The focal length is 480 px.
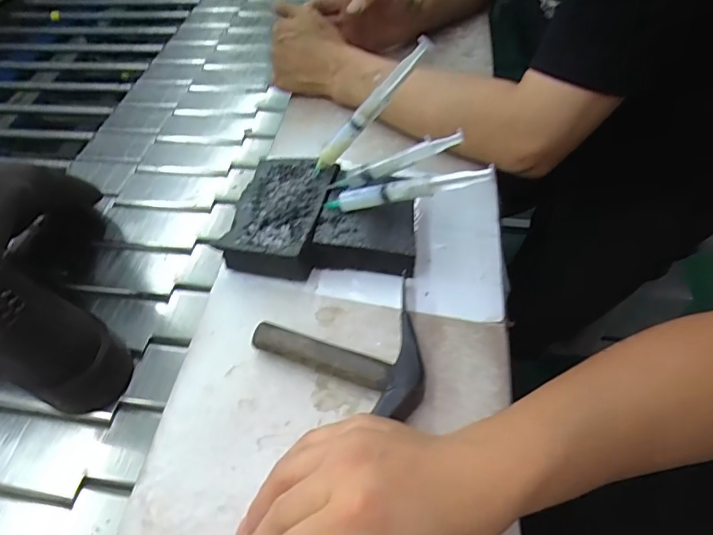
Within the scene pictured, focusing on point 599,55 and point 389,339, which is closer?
point 389,339

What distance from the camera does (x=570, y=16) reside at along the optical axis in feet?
1.341

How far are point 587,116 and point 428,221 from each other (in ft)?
0.570

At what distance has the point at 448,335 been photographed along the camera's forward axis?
38.1cm

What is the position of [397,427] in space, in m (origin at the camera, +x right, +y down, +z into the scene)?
(0.025, 0.097, 0.290)

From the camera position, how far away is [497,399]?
34.6 cm

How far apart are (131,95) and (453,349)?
2.149ft

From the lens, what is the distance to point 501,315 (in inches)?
15.44

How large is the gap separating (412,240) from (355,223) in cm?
5.1

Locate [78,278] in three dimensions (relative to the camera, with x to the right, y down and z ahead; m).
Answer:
(-0.312, 0.013, 0.537)

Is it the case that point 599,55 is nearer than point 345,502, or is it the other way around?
point 345,502

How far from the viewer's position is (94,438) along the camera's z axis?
40.0 centimetres

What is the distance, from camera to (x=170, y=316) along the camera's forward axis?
18.75 inches

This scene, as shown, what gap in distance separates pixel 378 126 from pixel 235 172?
7.81 inches

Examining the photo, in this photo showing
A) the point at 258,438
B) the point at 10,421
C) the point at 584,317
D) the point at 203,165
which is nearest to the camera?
the point at 258,438

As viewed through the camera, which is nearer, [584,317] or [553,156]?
[553,156]

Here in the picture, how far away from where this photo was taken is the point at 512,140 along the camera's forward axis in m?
0.448

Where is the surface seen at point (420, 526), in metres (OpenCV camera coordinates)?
(0.032, 0.127, 0.236)

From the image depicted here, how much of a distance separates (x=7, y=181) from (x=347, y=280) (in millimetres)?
267

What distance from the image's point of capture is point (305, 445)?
0.960 ft

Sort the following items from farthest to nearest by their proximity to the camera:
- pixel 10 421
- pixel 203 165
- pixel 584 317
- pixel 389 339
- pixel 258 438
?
pixel 584 317
pixel 203 165
pixel 10 421
pixel 389 339
pixel 258 438

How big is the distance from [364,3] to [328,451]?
0.573 meters

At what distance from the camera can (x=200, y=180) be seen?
0.603 m
